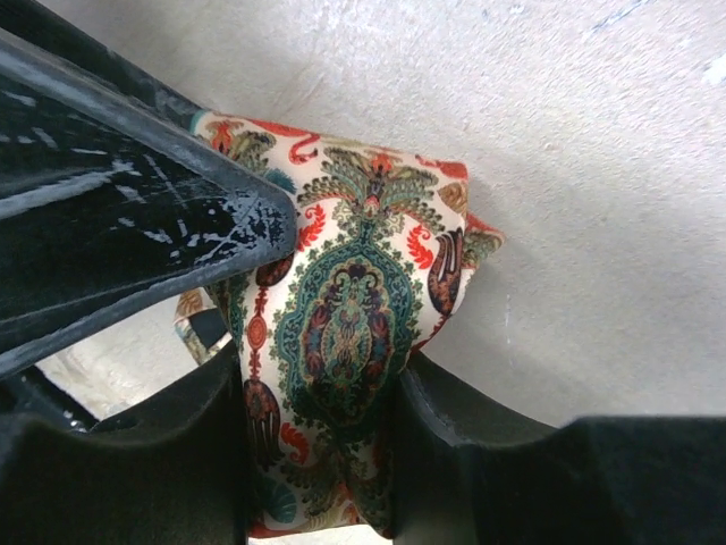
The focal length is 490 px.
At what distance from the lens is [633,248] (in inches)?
5.83

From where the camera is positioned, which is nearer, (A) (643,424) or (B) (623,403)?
(A) (643,424)

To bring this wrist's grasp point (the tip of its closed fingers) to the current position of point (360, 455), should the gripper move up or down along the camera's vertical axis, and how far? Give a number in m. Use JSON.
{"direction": "down", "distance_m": 0.022}

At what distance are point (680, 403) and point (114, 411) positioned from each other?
209 mm

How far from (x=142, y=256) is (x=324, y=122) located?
0.090 metres

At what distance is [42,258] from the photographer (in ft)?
0.236

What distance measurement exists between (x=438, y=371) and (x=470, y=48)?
95 millimetres

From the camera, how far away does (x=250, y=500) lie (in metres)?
0.106

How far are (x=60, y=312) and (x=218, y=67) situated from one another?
0.110 m

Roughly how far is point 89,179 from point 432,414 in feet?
0.211

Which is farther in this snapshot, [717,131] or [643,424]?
[717,131]

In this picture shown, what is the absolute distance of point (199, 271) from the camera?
88 millimetres

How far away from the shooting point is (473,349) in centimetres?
16.4

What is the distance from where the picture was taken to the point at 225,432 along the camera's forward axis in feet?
0.268

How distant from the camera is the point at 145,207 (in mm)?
78

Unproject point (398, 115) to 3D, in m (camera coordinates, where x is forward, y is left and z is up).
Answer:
(0.151, -0.010, 0.048)

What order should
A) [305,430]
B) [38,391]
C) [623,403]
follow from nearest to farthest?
[305,430]
[623,403]
[38,391]

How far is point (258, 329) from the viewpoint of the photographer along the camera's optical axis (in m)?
0.101

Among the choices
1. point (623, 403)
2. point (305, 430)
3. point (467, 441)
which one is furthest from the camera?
point (623, 403)

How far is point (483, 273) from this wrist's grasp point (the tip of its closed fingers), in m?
0.054

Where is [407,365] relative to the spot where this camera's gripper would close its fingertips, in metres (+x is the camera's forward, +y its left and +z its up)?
(-0.043, -0.022, -0.002)

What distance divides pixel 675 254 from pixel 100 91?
0.493ft

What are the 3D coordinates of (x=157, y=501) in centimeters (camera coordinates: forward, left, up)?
(5.3, 2.3, -2.6)

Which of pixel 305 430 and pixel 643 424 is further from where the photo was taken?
pixel 305 430

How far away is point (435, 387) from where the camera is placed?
0.093m

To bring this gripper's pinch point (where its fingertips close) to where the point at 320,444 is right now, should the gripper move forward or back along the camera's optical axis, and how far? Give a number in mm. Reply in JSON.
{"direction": "back", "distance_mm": 45}

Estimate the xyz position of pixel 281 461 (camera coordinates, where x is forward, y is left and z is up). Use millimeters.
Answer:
(103, 17, -40)
